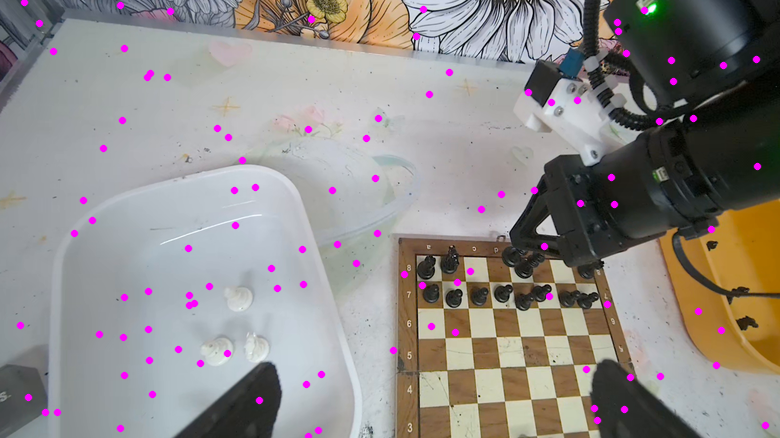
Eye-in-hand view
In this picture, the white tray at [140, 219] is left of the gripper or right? left
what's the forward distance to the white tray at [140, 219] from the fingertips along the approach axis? 7.1in
